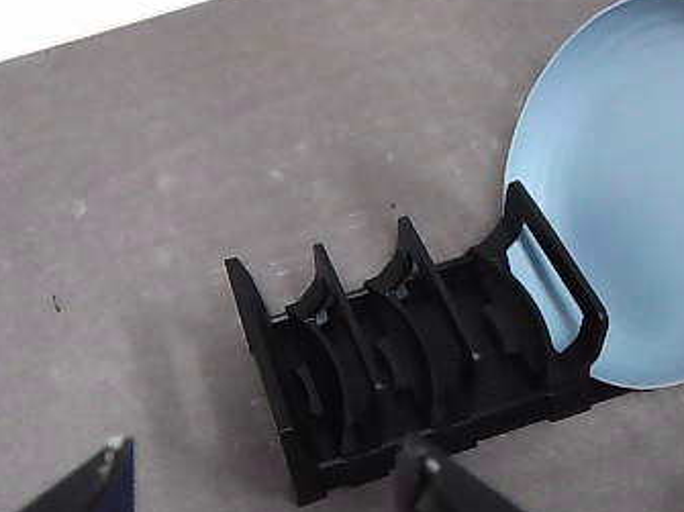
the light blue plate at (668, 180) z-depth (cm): 50.1
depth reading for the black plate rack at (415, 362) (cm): 53.4
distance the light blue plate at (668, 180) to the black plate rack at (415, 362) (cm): 16.5
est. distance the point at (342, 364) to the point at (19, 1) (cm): 44.3
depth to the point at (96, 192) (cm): 67.4
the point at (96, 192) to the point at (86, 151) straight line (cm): 4.7
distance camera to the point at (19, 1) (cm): 75.6
